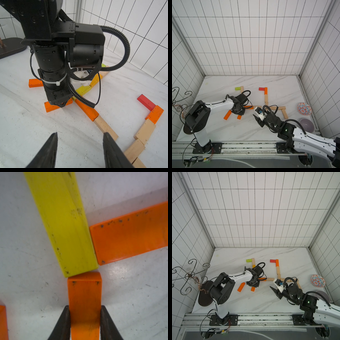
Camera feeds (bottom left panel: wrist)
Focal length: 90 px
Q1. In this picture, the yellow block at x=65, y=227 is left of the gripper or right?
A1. left

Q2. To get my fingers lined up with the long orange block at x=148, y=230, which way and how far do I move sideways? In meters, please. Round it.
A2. 0.04 right

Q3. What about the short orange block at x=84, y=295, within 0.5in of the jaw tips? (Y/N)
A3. N.

